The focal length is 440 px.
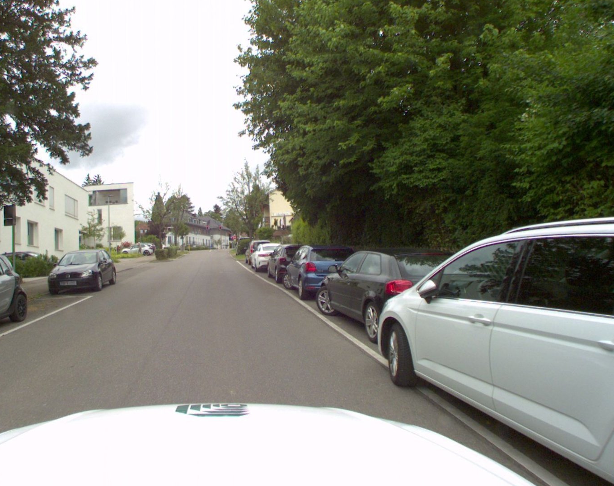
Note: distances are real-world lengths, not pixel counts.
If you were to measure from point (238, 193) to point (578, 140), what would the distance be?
34.6m

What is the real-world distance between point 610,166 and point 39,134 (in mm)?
12589

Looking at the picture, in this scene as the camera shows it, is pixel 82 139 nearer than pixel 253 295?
No

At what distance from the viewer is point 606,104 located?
7051 millimetres

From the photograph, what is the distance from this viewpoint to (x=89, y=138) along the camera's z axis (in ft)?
45.8

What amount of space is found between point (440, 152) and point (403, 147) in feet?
3.02

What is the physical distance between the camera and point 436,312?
14.0ft

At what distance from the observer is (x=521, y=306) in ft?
11.1

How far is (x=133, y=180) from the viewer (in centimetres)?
6592

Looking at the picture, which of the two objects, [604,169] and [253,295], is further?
[253,295]

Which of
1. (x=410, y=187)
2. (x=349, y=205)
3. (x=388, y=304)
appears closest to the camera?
(x=388, y=304)

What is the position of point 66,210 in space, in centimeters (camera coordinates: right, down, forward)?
(-2257, -297, 3705)

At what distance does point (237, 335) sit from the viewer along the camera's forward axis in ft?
23.1

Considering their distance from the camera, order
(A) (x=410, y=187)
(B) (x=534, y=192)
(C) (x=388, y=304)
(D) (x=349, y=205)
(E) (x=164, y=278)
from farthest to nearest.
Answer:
(D) (x=349, y=205)
(E) (x=164, y=278)
(A) (x=410, y=187)
(B) (x=534, y=192)
(C) (x=388, y=304)

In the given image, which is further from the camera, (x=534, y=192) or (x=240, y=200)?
(x=240, y=200)

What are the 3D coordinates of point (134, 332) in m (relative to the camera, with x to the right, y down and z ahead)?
(-2.95, 1.51, 6.99)

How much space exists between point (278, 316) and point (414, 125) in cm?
595

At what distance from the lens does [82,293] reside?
12838 millimetres

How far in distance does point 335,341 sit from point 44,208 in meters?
33.2

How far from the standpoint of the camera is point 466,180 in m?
11.0

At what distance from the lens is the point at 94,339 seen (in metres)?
6.45

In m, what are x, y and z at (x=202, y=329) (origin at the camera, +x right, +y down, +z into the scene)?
(-1.86, 1.49, 7.43)

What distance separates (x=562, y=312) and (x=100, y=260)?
14560 millimetres
